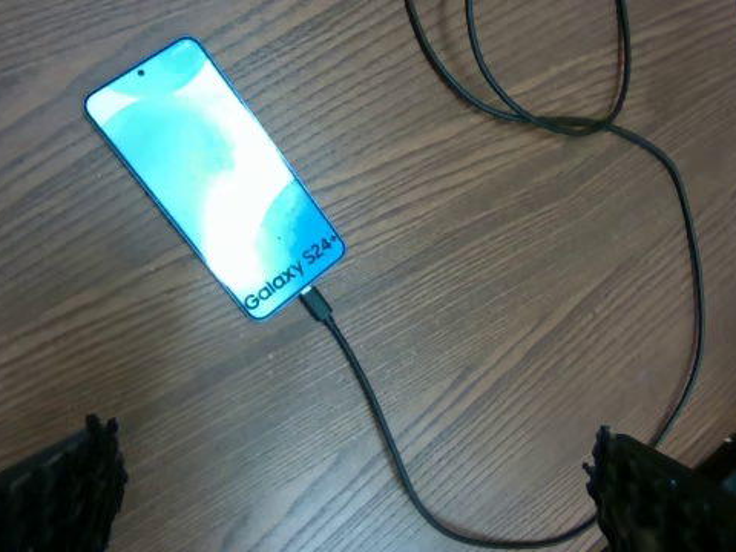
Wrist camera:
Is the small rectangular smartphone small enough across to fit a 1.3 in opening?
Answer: No.
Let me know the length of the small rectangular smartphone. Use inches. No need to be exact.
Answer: 6 in.
